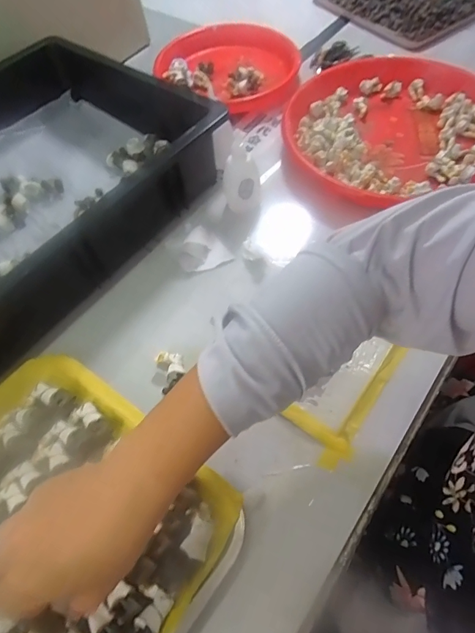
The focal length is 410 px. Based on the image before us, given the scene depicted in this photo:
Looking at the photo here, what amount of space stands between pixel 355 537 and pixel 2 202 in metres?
0.526

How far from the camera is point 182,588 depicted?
294mm

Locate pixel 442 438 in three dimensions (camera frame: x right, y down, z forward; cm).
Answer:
(22.4, 13.3, 42.9)

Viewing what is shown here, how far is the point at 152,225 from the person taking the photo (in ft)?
1.591

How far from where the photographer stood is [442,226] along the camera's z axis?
0.224 meters

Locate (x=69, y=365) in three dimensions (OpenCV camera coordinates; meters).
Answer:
(-0.157, 0.047, 0.391)

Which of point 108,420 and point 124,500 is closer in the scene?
point 124,500

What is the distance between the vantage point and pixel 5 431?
1.191ft

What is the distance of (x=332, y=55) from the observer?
26.28 inches

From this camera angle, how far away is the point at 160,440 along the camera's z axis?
9.33 inches

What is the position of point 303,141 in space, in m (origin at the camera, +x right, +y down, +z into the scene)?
(0.088, -0.230, 0.543)

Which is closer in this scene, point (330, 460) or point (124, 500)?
point (124, 500)

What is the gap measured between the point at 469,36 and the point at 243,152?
0.636m

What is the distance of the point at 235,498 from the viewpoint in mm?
308

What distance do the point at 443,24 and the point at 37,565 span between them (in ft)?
2.884

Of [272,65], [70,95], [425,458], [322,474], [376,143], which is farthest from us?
[272,65]

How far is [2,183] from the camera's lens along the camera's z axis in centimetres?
53.9

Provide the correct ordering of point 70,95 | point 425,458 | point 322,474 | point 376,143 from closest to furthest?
point 322,474
point 425,458
point 376,143
point 70,95

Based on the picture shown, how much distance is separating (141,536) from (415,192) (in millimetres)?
450

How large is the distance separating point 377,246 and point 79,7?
0.754 meters

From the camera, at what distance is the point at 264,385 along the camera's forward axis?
238mm

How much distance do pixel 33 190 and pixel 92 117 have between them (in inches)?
6.13

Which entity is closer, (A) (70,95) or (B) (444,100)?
(B) (444,100)
